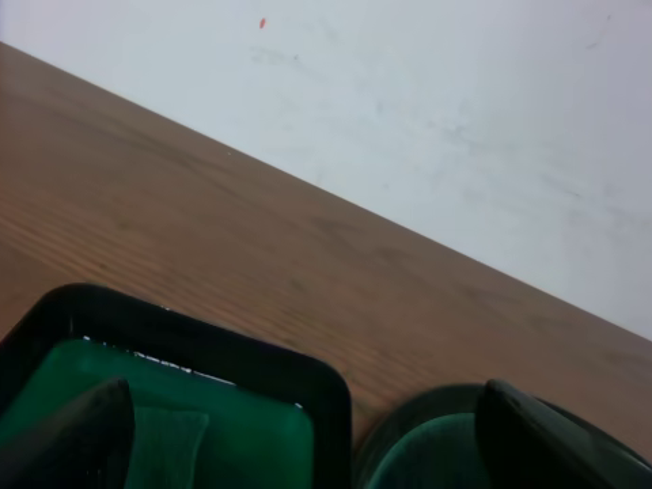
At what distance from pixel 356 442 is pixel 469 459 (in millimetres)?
89

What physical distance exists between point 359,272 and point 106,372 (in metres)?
0.278

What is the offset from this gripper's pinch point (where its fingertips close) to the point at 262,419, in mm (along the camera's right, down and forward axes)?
(-35, 78, 185)

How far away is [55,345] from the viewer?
0.854 feet

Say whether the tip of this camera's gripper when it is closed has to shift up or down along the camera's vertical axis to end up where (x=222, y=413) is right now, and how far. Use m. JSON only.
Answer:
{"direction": "down", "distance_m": 0.071}

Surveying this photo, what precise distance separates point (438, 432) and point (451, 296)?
21.7cm

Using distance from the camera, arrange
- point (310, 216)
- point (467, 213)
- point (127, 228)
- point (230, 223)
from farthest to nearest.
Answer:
point (467, 213) → point (310, 216) → point (230, 223) → point (127, 228)

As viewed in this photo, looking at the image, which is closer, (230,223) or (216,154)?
(230,223)

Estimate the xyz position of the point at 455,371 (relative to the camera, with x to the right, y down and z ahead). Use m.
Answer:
(0.117, 0.115, 0.406)

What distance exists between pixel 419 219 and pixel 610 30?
30.4 centimetres

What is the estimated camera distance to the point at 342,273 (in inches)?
18.19

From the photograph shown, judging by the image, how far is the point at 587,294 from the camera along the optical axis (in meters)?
0.654

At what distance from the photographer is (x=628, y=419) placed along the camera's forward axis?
18.07 inches

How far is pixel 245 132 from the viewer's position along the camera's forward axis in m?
0.604

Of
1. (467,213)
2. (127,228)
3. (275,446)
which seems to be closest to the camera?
(275,446)

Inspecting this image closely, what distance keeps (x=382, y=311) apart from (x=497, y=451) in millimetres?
348

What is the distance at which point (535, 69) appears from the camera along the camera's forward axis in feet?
1.722

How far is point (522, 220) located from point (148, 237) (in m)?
0.485

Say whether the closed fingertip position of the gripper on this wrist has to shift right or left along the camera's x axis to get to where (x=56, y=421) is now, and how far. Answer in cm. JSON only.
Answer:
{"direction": "left", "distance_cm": 3.8}

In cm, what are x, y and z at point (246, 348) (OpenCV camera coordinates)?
(-5.1, 6.6, 27.8)

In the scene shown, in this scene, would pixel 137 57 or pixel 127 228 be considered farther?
pixel 137 57

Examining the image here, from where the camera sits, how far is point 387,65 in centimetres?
54.2

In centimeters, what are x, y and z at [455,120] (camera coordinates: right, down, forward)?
(16.3, -15.7, 56.3)

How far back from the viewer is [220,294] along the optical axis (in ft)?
1.190

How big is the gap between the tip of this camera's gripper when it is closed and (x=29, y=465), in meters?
0.051

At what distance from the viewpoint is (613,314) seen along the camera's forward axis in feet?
2.178

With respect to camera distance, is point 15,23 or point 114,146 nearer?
point 114,146
